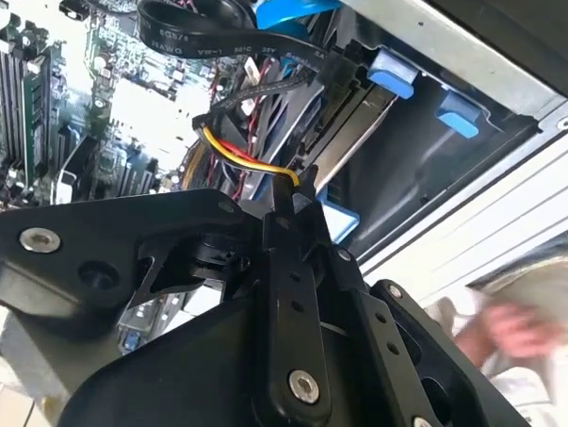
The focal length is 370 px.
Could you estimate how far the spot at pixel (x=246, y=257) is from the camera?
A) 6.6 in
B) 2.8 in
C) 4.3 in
C) 4.3 in
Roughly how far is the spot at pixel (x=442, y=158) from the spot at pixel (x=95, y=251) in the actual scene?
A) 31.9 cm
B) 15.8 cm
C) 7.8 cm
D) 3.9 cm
B) 15.8 cm
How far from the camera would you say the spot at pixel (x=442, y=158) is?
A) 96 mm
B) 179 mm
B) 179 mm
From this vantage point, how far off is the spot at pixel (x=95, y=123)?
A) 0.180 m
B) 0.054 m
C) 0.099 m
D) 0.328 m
D) 0.328 m
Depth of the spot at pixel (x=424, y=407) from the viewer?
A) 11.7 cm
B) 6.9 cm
B) 6.9 cm
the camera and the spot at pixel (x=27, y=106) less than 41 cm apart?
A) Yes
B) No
A) Yes
